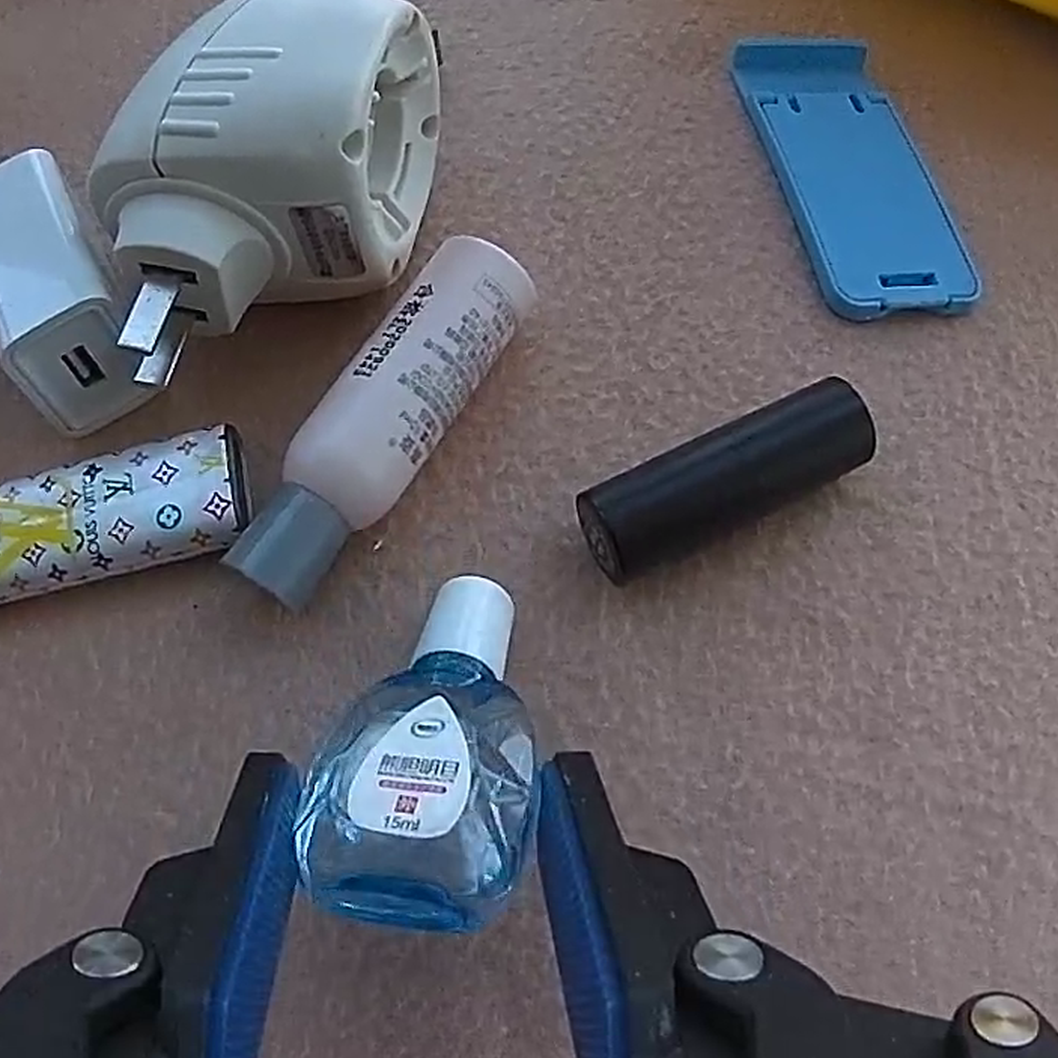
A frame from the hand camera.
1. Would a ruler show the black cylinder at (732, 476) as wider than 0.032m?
no
